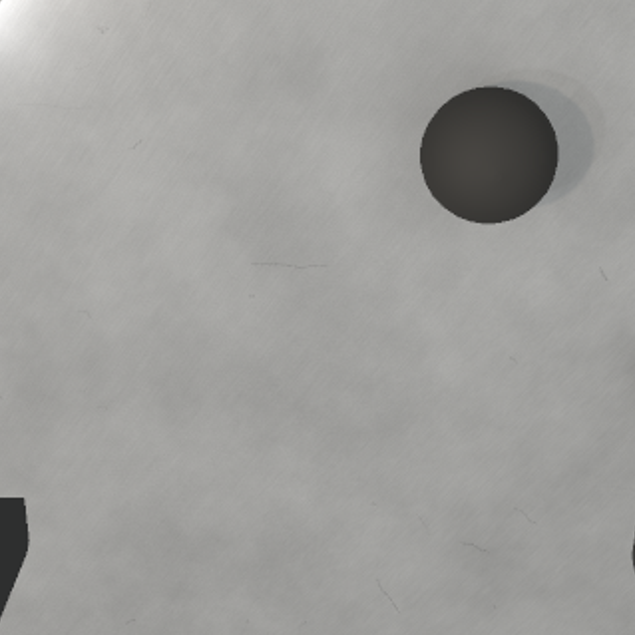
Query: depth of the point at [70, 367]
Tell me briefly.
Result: Roughly 512 millimetres.
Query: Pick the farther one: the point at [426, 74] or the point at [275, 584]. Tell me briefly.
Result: The point at [275, 584] is farther.
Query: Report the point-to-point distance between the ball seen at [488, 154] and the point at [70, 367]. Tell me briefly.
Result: They're about 234 millimetres apart.
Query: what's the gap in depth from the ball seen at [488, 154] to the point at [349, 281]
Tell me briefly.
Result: The point at [349, 281] is farther by 86 millimetres.
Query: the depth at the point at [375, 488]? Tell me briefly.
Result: It's about 539 millimetres away.
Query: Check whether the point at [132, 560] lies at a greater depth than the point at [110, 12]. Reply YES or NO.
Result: YES
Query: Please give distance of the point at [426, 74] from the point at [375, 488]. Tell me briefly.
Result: Straight line: 215 millimetres.
